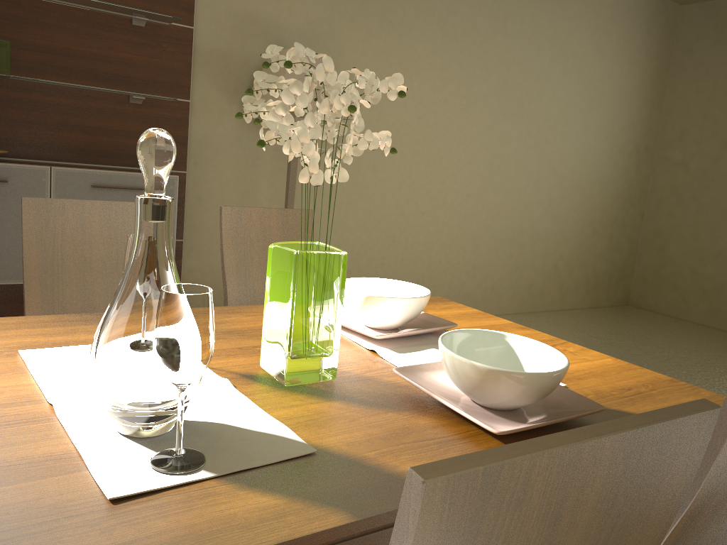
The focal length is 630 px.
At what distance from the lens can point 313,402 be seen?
3.55 ft

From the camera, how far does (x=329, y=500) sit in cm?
78

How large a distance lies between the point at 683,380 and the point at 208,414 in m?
3.99

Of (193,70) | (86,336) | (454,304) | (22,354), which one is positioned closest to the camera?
(22,354)

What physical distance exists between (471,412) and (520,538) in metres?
0.61

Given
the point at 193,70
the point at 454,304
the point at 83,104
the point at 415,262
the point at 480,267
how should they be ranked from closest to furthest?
the point at 454,304, the point at 83,104, the point at 193,70, the point at 415,262, the point at 480,267

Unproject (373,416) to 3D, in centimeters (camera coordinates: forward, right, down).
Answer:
(105, 2, 24)

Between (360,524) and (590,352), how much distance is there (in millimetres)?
1026

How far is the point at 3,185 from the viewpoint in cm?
289

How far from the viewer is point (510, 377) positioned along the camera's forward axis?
3.36ft

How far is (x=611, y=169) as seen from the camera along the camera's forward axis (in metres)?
6.00

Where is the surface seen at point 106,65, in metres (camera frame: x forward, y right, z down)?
(3.35, -1.37, -1.10)

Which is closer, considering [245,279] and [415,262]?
[245,279]

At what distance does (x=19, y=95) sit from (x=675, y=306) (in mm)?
5807

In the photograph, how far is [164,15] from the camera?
127 inches

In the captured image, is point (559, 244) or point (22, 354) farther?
point (559, 244)

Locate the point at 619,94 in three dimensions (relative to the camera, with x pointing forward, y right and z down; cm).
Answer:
(584, 238, -165)

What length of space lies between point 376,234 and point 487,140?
1.26 meters

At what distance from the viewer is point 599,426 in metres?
0.50

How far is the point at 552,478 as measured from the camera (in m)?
0.46

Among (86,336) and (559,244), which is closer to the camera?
(86,336)

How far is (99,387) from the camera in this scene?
2.75 ft

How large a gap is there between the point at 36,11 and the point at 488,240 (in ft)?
11.7
